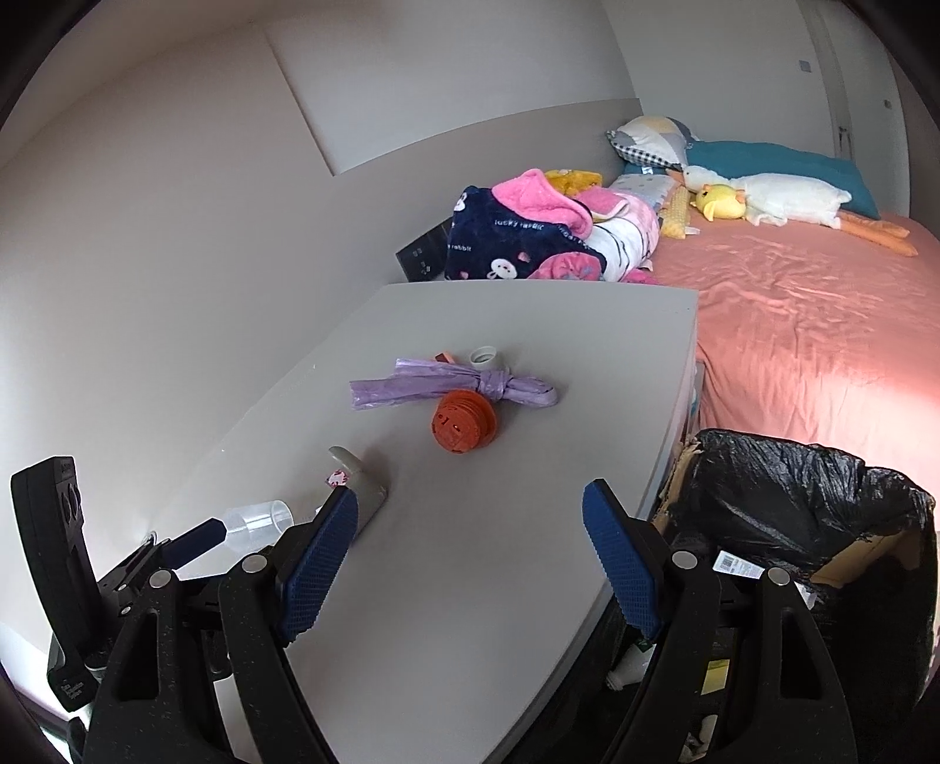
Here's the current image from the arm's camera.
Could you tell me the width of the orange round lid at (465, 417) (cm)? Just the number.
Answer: 4.5
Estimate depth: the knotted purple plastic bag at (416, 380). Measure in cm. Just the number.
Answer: 25.6
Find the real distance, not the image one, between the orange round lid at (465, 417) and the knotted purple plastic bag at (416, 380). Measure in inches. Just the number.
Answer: 1.8
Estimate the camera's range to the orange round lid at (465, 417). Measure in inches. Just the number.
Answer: 9.4
